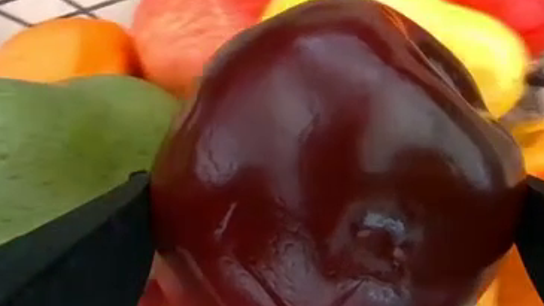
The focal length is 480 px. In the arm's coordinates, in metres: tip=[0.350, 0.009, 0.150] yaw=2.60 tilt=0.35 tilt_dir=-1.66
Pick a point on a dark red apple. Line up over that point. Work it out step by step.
Dark red apple: pixel (336, 188)
Going straight down, the gripper lands at: (343, 189)
Offset right in the picture ≈ 0.000 m
Offset up in the picture ≈ 0.007 m
Picture right, in the arm's axes = (cos(yaw), sin(yaw)) = (cos(2.60), sin(2.60)) = (-0.857, 0.516)
Picture up, in the arm's axes = (-sin(yaw), cos(yaw)) = (-0.516, -0.857)
Move = offset right * picture right + offset up * picture up = 0.000 * (-0.857, 0.516) + 0.007 * (-0.516, -0.857) = (-0.004, -0.006) m
New position = tip + move = (0.350, 0.009) + (-0.004, -0.006) = (0.346, 0.003) m
Length of the move = sqrt((-0.004)^2 + (-0.006)^2) = 0.007 m
Lined up before moving (within 0.02 m)? 0.007 < 0.02, so yes
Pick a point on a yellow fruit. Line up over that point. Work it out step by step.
Yellow fruit: pixel (447, 23)
Going straight down, the gripper lands at: (343, 189)
Offset right in the picture ≈ 0.028 m
Offset up in the picture ≈ 0.043 m
Picture right, in the arm's axes = (cos(yaw), sin(yaw)) = (cos(2.60), sin(2.60)) = (-0.857, 0.516)
Picture up, in the arm's axes = (-sin(yaw), cos(yaw)) = (-0.516, -0.857)
Move = offset right * picture right + offset up * picture up = 0.028 * (-0.857, 0.516) + 0.043 * (-0.516, -0.857) = (-0.046, -0.022) m
New position = tip + move = (0.350, 0.009) + (-0.046, -0.022) = (0.304, -0.013) m
Length of the move = sqrt((-0.046)^2 + (-0.022)^2) = 0.051 m
Lined up before moving (within 0.02 m)? 0.051 >= 0.02, so no
